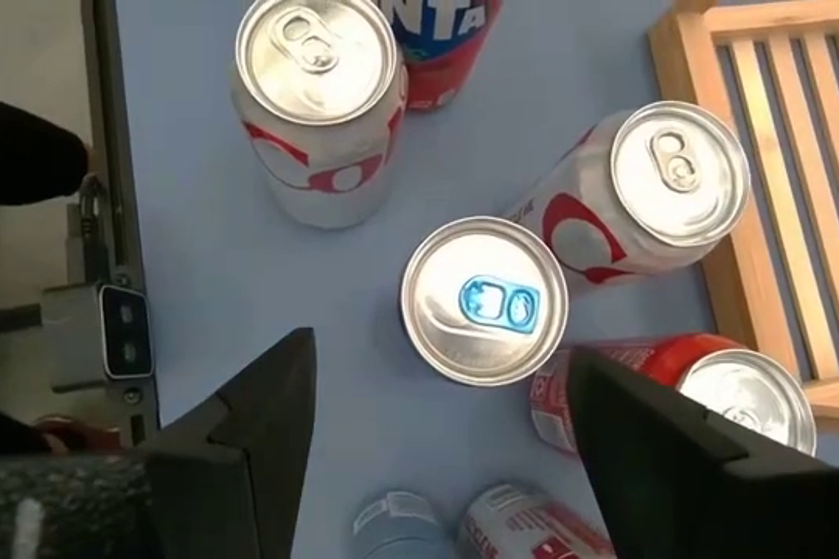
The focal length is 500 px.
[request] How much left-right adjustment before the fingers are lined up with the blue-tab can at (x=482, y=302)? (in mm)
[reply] It comes to 12mm to the right.
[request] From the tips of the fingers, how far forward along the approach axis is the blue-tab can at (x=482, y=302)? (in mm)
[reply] 45mm more.
